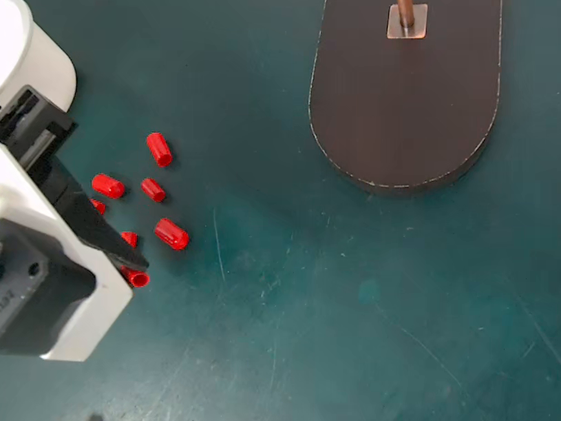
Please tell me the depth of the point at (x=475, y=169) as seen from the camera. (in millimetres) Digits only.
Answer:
283
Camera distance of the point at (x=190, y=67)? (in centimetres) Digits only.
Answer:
38.1
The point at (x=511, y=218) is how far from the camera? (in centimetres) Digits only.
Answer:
26.8
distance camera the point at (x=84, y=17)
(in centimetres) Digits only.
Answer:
43.8
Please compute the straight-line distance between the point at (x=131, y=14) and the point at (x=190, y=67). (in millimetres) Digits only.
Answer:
90
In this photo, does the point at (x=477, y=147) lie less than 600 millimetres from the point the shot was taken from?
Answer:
yes
